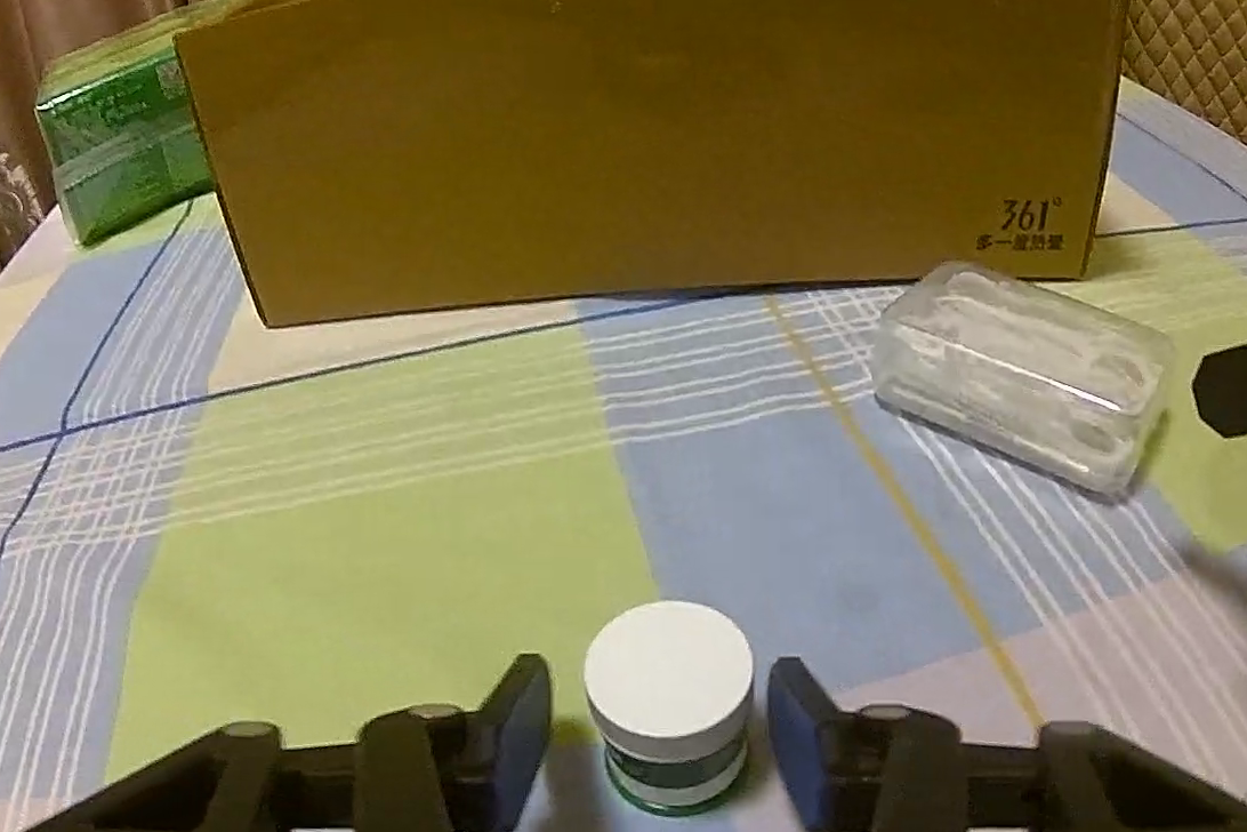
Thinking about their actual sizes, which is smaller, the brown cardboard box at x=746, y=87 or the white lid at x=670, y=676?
The white lid.

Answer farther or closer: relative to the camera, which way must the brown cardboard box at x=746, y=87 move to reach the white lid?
Closer.

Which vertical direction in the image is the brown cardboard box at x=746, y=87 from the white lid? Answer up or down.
Up.

